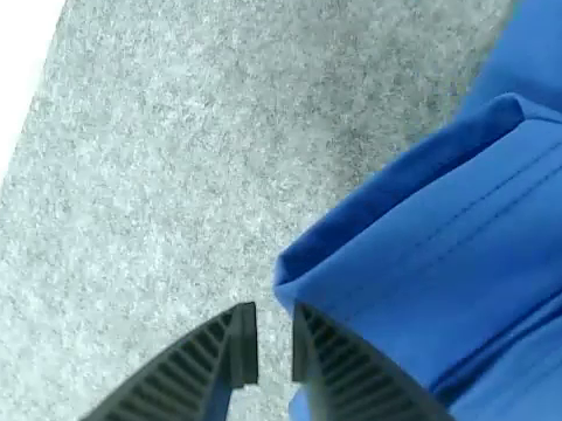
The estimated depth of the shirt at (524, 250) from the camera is 16.7cm.
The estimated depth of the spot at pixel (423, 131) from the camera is 20.8cm.
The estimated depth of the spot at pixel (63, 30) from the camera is 28.6cm.
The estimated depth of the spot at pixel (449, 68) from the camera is 20.3cm.
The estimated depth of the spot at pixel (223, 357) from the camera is 11.1cm.
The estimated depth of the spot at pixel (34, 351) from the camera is 31.2cm.
